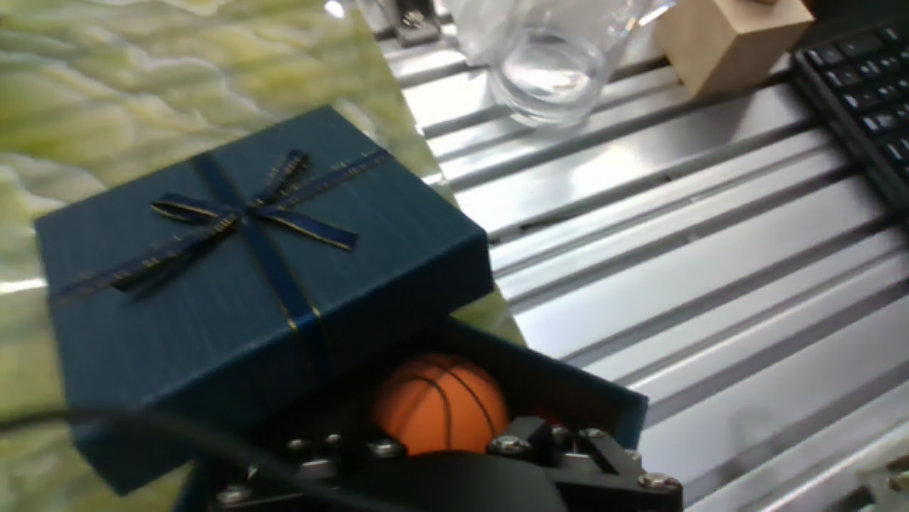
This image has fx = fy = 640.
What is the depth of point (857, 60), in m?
0.421
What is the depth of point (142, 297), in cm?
24.3
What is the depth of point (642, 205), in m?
0.381
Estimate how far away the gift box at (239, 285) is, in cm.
23.1
